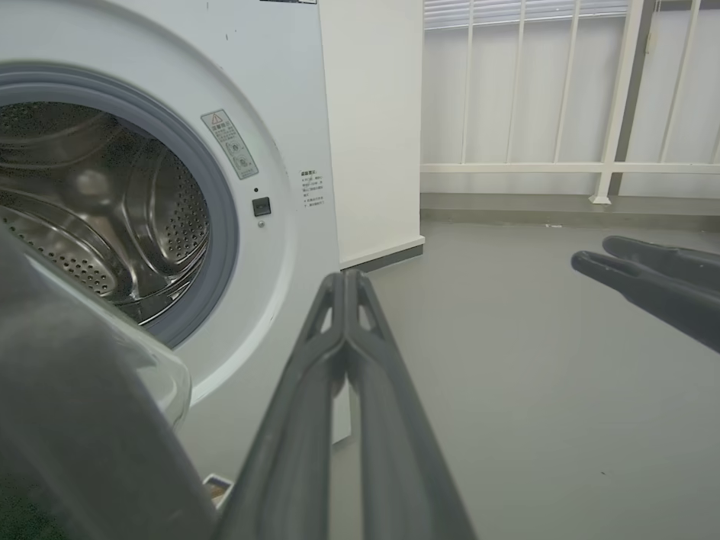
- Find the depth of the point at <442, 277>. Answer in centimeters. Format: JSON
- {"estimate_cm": 127.7}
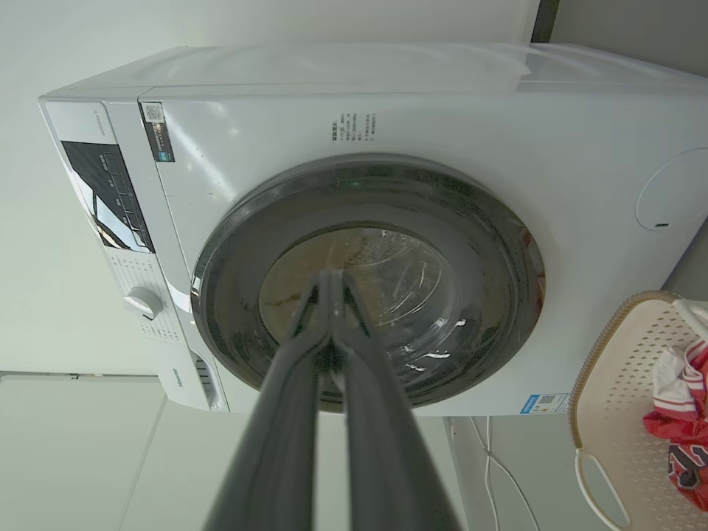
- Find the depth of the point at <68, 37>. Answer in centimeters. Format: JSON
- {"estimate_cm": 77.8}
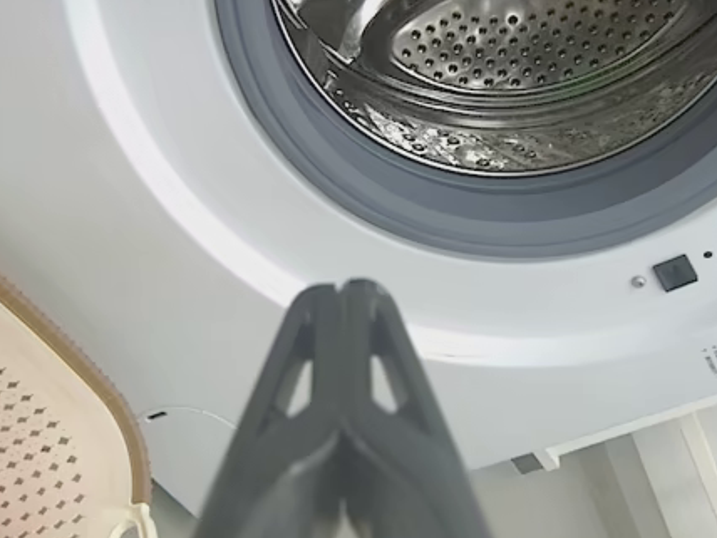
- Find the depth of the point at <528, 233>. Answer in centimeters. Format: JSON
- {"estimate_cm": 53.0}
